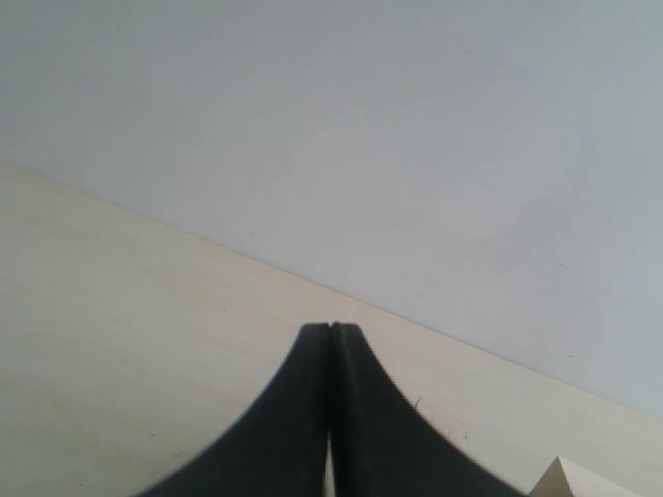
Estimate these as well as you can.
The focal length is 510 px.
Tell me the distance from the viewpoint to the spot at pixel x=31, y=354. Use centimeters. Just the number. 39
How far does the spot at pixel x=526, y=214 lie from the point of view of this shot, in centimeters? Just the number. 67
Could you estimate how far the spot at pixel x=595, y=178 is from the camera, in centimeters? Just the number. 65
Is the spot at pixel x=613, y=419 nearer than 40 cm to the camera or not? no
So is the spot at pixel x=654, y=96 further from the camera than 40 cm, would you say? yes
